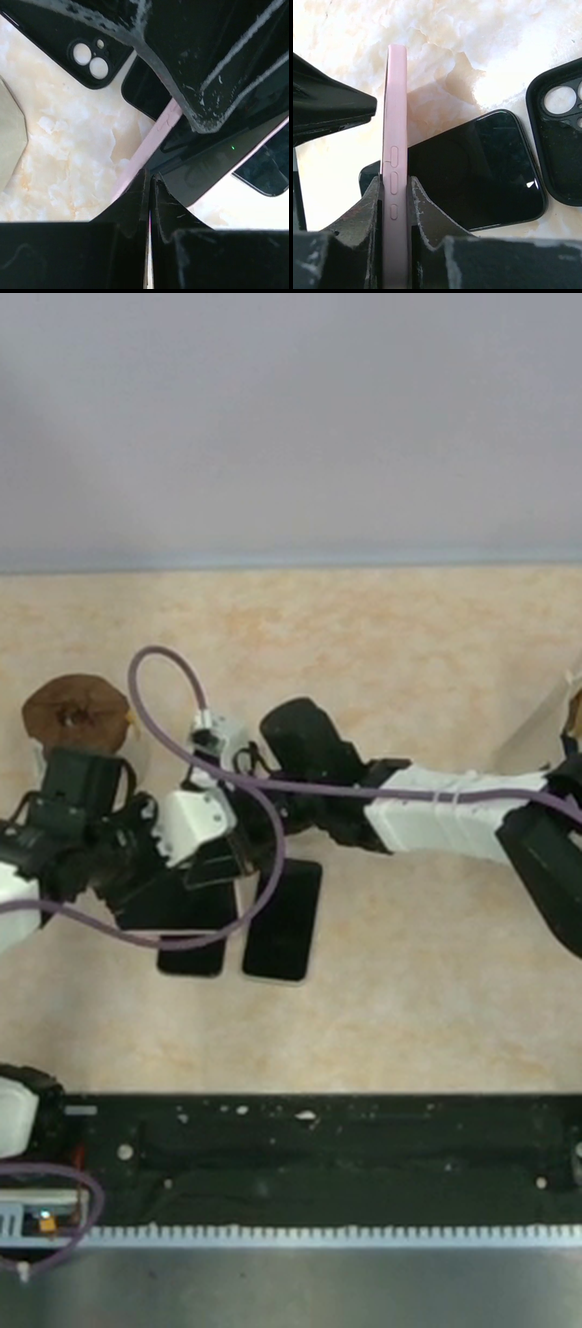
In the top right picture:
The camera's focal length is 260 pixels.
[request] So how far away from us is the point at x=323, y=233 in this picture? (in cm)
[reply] Looks like 3.6 cm.
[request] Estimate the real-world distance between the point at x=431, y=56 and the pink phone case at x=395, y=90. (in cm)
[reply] Estimated: 7.7 cm.
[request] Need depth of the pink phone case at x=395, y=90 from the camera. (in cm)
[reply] Roughly 15.2 cm from the viewpoint.
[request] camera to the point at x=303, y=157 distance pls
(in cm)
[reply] Estimated at 31.1 cm.
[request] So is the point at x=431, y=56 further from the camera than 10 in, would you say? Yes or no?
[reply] no
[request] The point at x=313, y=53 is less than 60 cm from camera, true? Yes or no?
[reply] yes
